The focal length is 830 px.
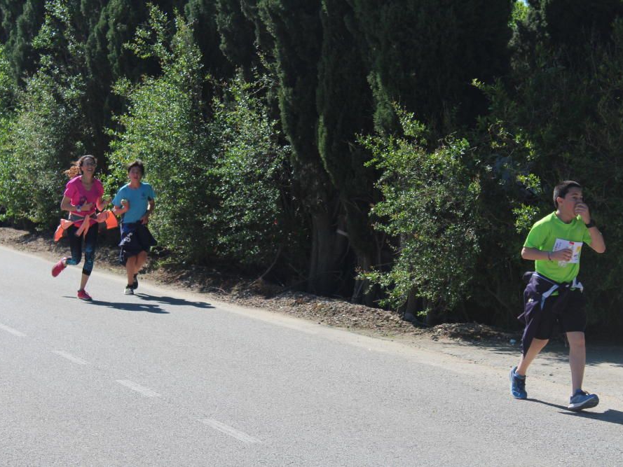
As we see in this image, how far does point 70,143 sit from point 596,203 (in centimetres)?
1538

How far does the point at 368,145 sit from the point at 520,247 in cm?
232

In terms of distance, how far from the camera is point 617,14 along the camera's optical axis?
376 inches

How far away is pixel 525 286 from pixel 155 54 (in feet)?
35.2

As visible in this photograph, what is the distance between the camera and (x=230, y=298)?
43.2 ft

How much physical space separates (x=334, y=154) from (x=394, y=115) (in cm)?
146

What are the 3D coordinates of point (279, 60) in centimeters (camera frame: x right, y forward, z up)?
(-48, 1251, 259)

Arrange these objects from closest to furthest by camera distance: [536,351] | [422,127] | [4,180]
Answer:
[536,351] < [422,127] < [4,180]

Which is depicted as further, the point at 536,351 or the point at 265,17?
the point at 265,17

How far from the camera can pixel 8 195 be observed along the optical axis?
23.6 metres

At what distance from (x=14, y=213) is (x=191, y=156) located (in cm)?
1137

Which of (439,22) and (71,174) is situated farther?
(71,174)

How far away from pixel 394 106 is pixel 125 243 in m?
4.90

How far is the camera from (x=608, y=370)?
8167 mm

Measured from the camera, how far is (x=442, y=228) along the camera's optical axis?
9673 millimetres

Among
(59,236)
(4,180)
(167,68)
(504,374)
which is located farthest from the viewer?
(4,180)

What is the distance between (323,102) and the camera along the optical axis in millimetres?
11569

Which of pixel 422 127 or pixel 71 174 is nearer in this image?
pixel 422 127

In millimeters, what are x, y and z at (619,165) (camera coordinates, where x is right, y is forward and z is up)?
(3152, 8501, 695)

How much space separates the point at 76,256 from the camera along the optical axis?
487 inches

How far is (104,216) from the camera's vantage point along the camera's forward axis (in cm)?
1248

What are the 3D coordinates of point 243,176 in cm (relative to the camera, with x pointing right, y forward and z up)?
(-107, 1317, 89)

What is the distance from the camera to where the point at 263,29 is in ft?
43.5
